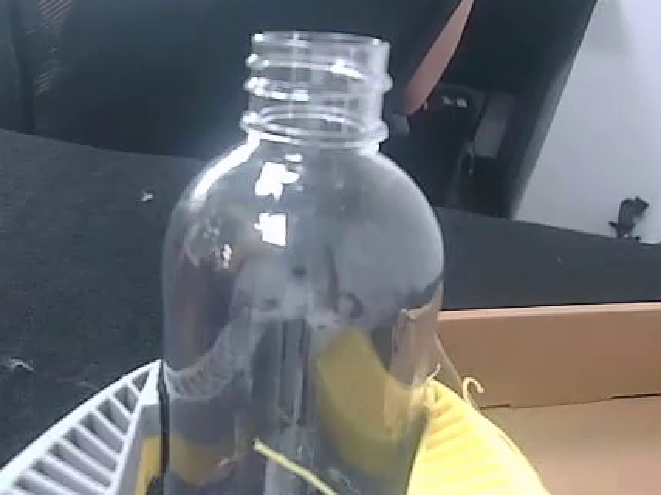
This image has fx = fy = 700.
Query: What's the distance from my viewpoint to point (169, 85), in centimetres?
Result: 63.4
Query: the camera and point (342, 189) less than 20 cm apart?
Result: Yes
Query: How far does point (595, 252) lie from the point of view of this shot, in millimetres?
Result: 439
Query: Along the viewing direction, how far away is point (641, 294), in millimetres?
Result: 409
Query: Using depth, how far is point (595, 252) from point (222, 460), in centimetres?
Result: 37.8
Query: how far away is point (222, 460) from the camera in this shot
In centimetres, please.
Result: 10.3
